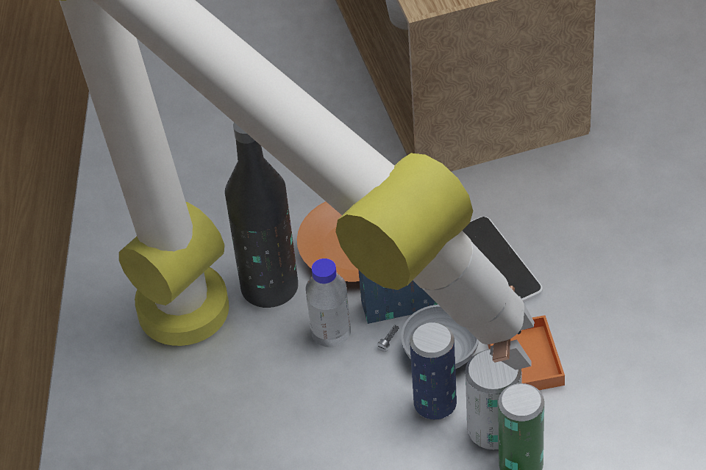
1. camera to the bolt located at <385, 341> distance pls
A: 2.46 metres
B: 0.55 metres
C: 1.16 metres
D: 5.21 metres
A: 2.46 metres
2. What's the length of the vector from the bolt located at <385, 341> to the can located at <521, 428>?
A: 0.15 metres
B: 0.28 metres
B: 0.28 metres
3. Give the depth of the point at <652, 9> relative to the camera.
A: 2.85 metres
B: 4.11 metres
A: 2.85 metres
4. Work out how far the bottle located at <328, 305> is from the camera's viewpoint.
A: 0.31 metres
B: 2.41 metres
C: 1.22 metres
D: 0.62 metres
B: 2.41 metres
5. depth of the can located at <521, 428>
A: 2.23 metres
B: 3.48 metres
A: 2.23 metres
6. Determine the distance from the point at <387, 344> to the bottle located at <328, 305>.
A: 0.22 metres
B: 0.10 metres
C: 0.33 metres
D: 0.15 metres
B: 0.10 metres
